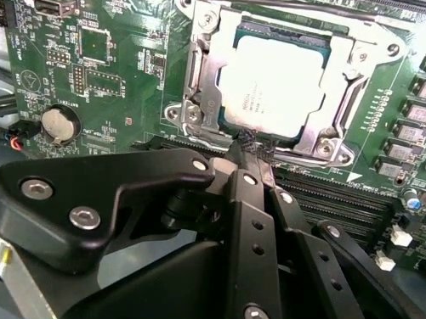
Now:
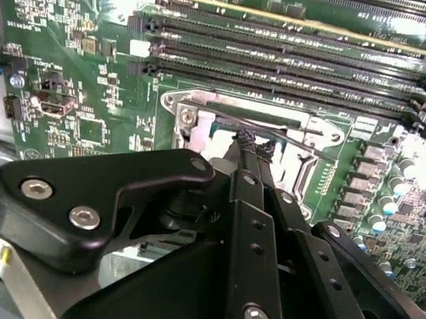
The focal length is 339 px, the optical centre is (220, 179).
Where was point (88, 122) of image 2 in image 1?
[90, 33]
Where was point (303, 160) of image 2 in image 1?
[349, 82]
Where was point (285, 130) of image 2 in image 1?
[328, 37]
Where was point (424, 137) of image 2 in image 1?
out of view
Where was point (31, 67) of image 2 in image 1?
out of view
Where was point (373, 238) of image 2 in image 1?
out of view
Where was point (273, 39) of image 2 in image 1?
out of view
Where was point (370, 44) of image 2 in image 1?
out of view
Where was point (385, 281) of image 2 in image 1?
on the gripper
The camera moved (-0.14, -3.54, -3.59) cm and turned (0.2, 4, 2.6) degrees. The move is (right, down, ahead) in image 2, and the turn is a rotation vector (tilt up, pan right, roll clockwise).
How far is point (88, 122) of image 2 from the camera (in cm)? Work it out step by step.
In image 1: (90, 33)
Lens distortion: small
Without the rotation = (90, 33) rotated by (-0.2, -4, -2.6) degrees = (56, 37)
Parallax in y = 37 − 122 = -85 px
Pixels from centre = 37 − 179 = -142 px
Depth = (focal length × move down − pixels from centre × move ahead) / parallax = (339 × (-3.54) − (-142) × (-3.59)) / (-85) = (-1200.06 − 509.78) / (-85) = -1709.84 / (-85) = 20.1 cm
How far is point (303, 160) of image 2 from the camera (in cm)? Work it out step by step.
In image 1: (349, 82)
Lens distortion: small
Without the rotation = (349, 82) rotated by (-0.2, -4, -2.6) degrees = (318, 80)
Parallax in y = 80 − 160 = -80 px
Pixels from centre = 80 − 179 = -99 px
Depth = (focal length × move down − pixels from centre × move ahead) / parallax = (339 × (-3.54) − (-99) × (-3.59)) / (-80) = (-1200.06 − 355.41) / (-80) = -1555.47 / (-80) = 19.4 cm
